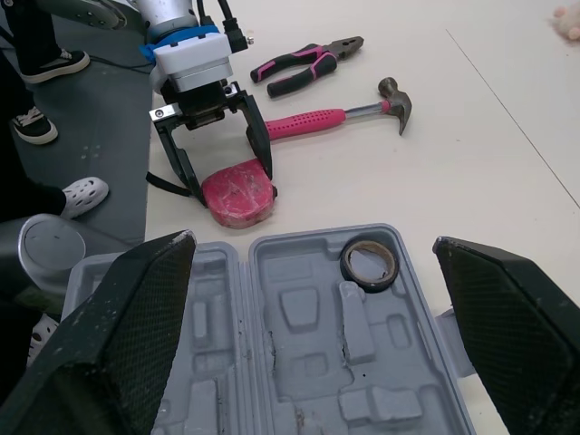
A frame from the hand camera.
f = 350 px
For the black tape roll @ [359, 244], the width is 4.3 cm.
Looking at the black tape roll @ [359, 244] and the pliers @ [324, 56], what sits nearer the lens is the black tape roll.
